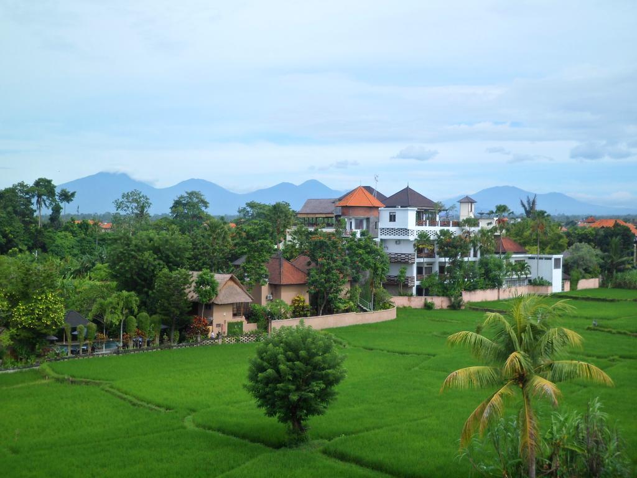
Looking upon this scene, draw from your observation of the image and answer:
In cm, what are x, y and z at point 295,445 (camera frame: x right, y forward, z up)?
(-69, 1881, -631)

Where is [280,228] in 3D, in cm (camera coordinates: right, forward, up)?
(-305, 4900, 87)

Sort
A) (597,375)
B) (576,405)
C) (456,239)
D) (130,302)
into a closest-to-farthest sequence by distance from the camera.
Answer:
(597,375)
(576,405)
(130,302)
(456,239)

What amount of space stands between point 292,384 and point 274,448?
7.08 feet

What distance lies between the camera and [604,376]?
42.6 feet

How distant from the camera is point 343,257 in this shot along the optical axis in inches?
1714

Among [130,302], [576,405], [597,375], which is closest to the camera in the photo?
[597,375]

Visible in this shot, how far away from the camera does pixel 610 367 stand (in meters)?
28.8

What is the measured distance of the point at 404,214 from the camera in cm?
5397

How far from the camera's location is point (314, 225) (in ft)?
190

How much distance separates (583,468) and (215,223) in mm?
32989

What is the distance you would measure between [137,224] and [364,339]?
39.5 m

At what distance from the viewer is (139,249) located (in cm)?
3762

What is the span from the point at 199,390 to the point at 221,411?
121 inches

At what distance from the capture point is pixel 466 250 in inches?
2126

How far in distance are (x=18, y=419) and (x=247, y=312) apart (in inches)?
788

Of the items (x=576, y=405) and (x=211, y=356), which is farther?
(x=211, y=356)

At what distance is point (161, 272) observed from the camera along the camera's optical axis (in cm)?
3500

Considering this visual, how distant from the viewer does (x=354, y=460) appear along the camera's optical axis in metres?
17.6

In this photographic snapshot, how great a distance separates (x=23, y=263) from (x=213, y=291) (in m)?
10.2

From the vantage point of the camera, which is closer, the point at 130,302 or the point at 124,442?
the point at 124,442

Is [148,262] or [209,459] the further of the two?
[148,262]

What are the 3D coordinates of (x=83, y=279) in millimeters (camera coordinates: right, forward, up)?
(-17373, 45375, -3006)
